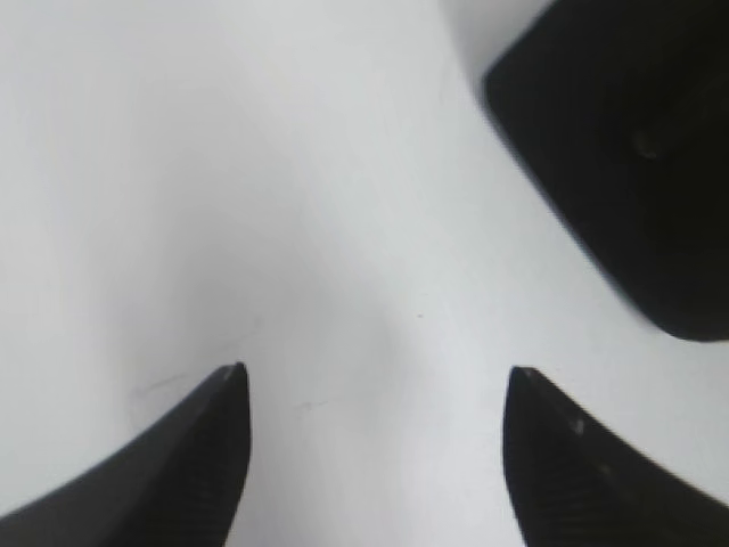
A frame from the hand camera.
Let me know how far beyond the spot at (629, 490) the spot at (547, 498) sits along the viewing direction. [centimetres] A rough figure will do. Reply in plain English. Answer: About 2cm.
Say the depth of the spot at (81, 27). [centimetres] A rough figure will do. Reply in plain English. Answer: Estimated at 27cm.
Guess how far the spot at (433, 353) is from the lens. [centimetres] A rough figure will do. Reply in plain English. Answer: I'd say 25cm.
What's the z-distance of the spot at (400, 34) from the camera in centimetres? A rough figure will do. Reply in plain English. Answer: Close to 26cm.
Along the viewing direction, how far away is the spot at (386, 39) in centimetres? A rough figure will do. Reply in plain English. Answer: Around 26cm.
Tell me the distance from the camera to the spot at (293, 337). [centimetres] A rough figure will do. Reply in plain English. Answer: About 25cm.
Tell me how far it is between the spot at (386, 39) and the spot at (433, 353). [centimetres] A rough figure will do. Reply in plain English. Answer: That's roughly 15cm.
